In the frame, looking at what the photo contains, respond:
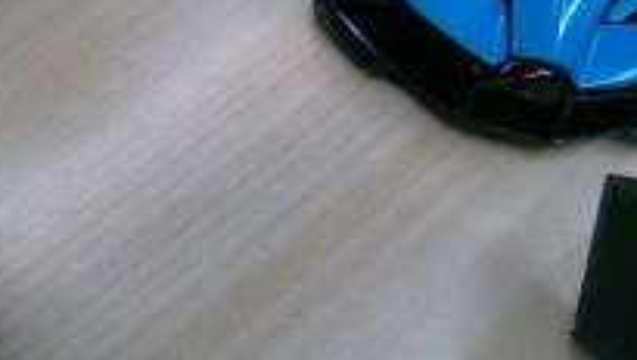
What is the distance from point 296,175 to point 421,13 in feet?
0.108

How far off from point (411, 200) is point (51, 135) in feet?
0.193

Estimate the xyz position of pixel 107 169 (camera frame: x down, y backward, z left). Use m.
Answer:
(-0.002, -0.104, 0.034)

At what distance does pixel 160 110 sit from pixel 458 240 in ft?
0.169

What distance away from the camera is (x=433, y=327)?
103 mm

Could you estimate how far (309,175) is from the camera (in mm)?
110

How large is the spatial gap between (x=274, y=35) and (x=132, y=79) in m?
0.026

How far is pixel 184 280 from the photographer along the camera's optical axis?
99 millimetres

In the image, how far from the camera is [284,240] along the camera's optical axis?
0.104 meters

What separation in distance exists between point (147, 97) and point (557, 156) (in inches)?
2.68

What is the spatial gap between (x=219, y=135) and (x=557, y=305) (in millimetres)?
57

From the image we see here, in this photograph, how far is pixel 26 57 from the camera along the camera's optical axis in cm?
10.9

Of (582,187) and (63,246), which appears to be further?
(582,187)

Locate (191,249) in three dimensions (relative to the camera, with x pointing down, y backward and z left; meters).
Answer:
(0.011, -0.101, 0.019)

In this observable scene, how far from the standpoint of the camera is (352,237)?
107 millimetres

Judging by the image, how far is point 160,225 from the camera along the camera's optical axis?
10.2 centimetres

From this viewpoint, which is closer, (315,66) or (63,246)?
(63,246)

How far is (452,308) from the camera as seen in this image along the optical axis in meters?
0.104

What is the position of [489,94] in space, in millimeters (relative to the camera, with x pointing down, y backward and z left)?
(-14, -113, -26)

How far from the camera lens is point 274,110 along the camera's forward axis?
0.373ft
